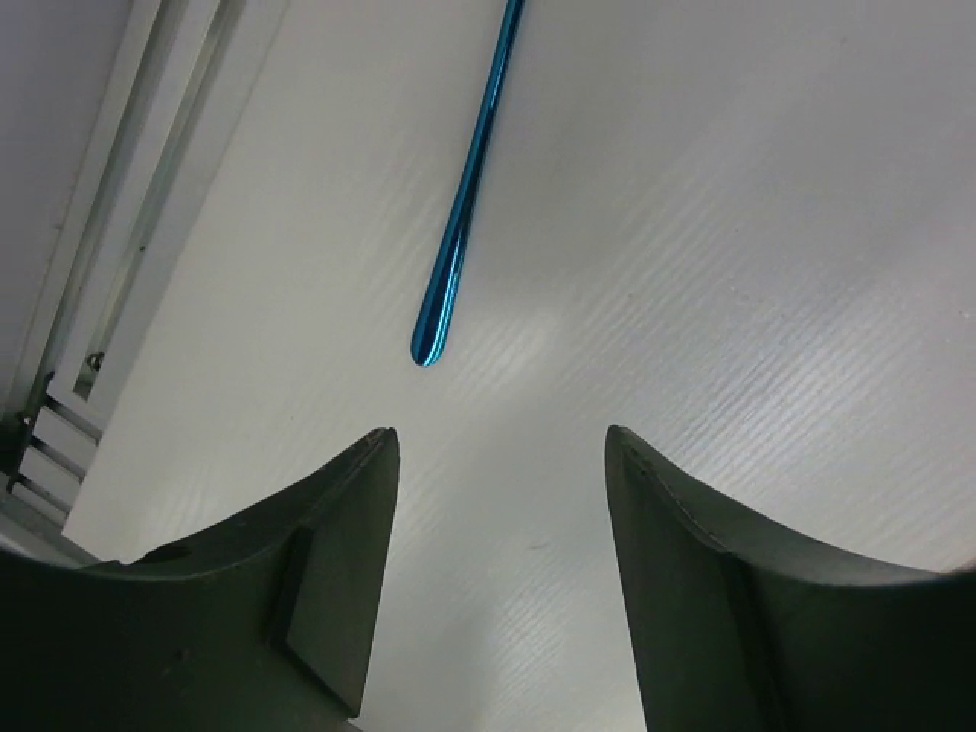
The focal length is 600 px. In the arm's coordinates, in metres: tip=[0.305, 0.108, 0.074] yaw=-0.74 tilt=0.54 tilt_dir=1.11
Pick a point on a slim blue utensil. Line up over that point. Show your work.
Slim blue utensil: pixel (465, 183)
Where the gripper would land: (530, 360)
Error right in the image ≈ -0.021 m
Error up in the image ≈ 0.058 m
Image right, in the arm's axes = (cos(yaw), sin(yaw)) = (cos(-0.74), sin(-0.74)) = (0.738, -0.674)
Image up, in the arm's axes = (-sin(yaw), cos(yaw)) = (0.674, 0.738)
Move = error right × image right + error up × image up = -0.021 × (0.738, -0.674) + 0.058 × (0.674, 0.738) = (0.024, 0.057) m
Target = tip + move = (0.305, 0.108) + (0.024, 0.057) = (0.329, 0.165) m
Length of the move = √(0.024² + 0.057²) = 0.062 m
Lined up already (within 0.02 m)? 0.062 ≥ 0.02, so no
